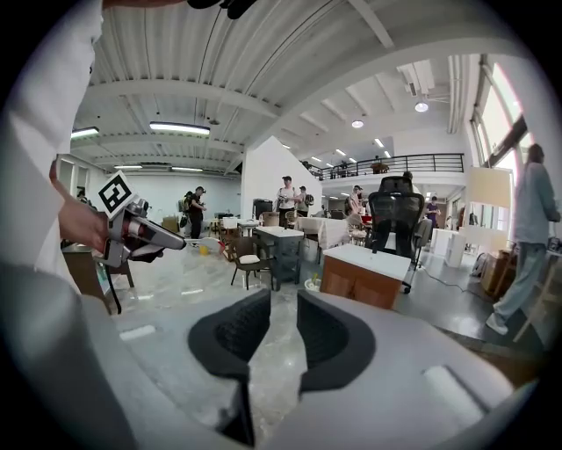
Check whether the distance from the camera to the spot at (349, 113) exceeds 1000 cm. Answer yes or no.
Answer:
no
